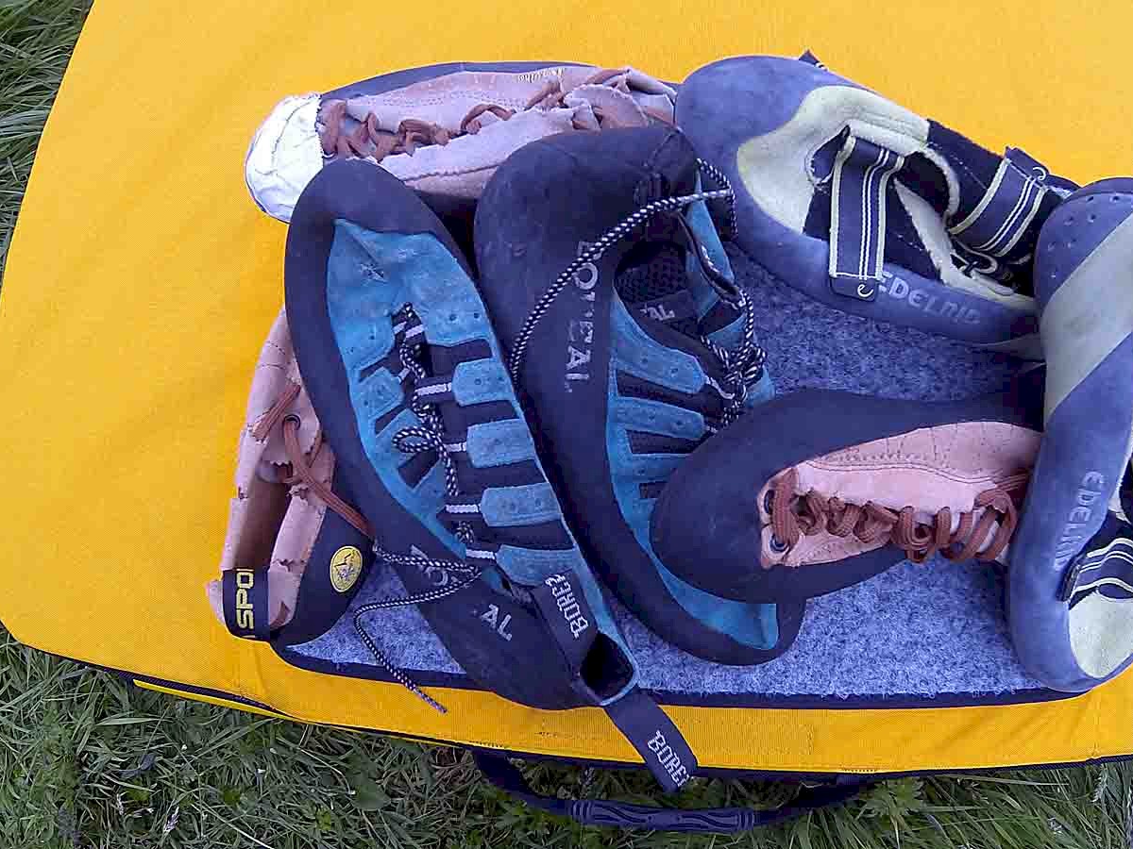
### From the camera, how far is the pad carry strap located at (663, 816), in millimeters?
590 mm

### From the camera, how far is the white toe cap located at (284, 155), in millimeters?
548 mm

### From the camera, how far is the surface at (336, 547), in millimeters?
528 mm

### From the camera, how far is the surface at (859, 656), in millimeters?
561 mm

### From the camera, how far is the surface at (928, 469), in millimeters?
510 mm

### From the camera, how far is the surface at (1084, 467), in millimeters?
485 mm

